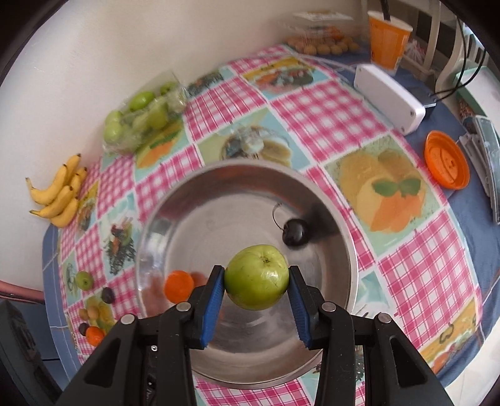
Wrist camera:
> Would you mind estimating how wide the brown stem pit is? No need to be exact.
around 0.04 m
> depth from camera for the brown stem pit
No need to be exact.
around 0.10 m
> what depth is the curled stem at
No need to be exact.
around 0.20 m
